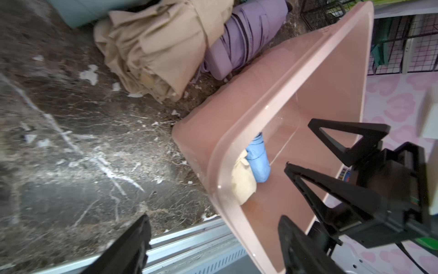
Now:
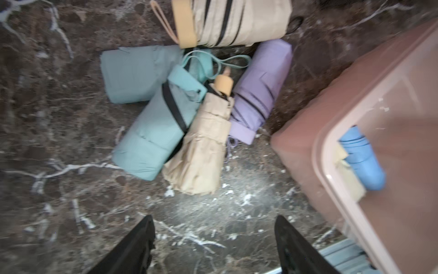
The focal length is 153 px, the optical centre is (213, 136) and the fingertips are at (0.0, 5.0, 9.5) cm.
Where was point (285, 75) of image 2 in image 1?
[276, 30]
